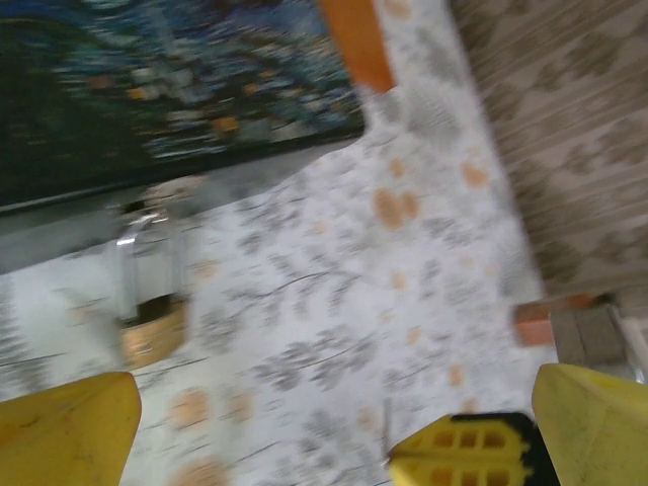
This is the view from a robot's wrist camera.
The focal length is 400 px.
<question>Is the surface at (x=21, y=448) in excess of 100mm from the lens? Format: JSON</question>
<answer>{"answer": false}</answer>
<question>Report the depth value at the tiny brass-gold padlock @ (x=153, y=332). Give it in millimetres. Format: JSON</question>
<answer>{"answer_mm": 164}</answer>
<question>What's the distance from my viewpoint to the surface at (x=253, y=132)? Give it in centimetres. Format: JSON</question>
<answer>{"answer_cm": 14.9}</answer>
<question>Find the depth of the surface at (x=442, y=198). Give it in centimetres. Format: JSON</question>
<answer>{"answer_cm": 44.2}</answer>
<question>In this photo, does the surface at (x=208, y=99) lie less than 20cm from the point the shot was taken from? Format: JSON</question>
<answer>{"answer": true}</answer>
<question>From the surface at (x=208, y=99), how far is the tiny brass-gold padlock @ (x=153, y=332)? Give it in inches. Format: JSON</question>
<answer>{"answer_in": 3.8}</answer>
